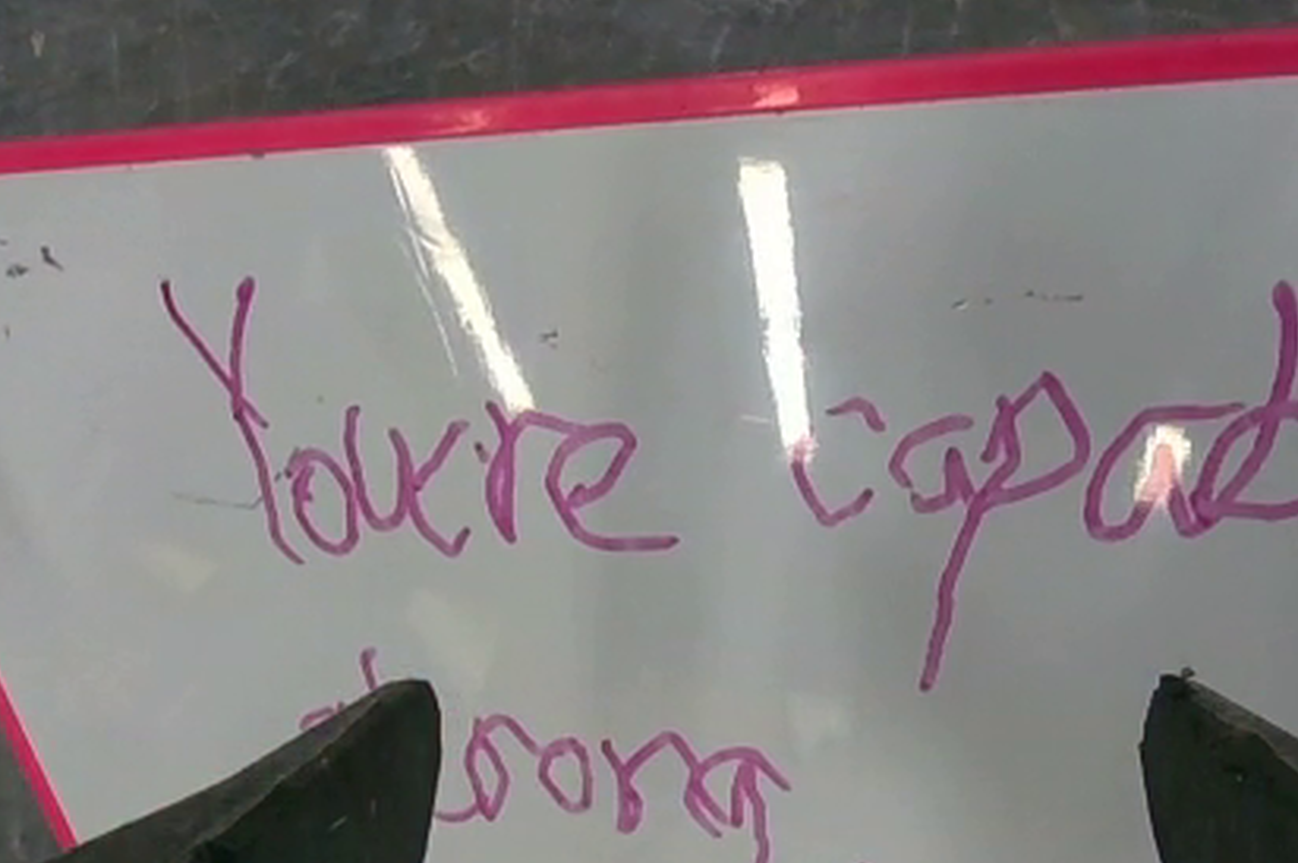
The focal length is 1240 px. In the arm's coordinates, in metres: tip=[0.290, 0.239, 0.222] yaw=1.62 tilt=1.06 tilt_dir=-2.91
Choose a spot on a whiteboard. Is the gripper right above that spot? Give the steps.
Whiteboard: pixel (795, 445)
Spot straight below the gripper: (932, 725)
Offset right in the picture ~ -0.015 m
Offset up in the picture ~ 0.047 m
Picture right, in the arm's axes = (cos(yaw), sin(yaw)) = (cos(1.62), sin(1.62)) = (-0.049, 0.999)
Picture up, in the arm's axes = (-sin(yaw), cos(yaw)) = (-0.999, -0.049)
Move = offset right * picture right + offset up * picture up = -0.015 * (-0.049, 0.999) + 0.047 * (-0.999, -0.049) = (-0.046, -0.017) m
New position = tip + move = (0.290, 0.239) + (-0.046, -0.017) = (0.244, 0.222) m
Distance to move = sqrt((-0.046)**2 + (-0.017)**2) = 0.049 m
Lined up (within 0.02 m)? 0.049 >= 0.02, so no
